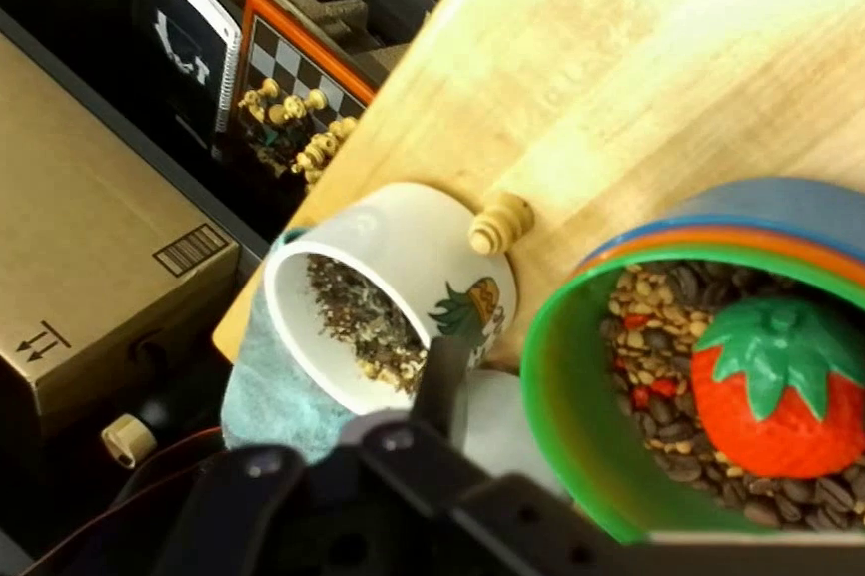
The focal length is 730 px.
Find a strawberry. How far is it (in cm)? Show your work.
Location: (782, 390)
Edge pixels: (776, 476), (784, 298)
Span in pixels = √((784 − 776)² + (476 − 298)²) = 178 px
Physical span ≈ 4.6 cm
Depth = focal length × physical span ÷ span in pixels = 730 × 4.6 ÷ 178 = 18.9 cm
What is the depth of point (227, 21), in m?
1.108
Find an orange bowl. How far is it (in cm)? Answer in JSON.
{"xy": [762, 235], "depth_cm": 16.1}
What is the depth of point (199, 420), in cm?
82.1
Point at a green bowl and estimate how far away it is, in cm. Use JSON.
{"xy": [573, 415], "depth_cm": 22.7}
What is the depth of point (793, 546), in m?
0.094
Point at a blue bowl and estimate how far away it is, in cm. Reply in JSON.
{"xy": [812, 202], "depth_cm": 17.8}
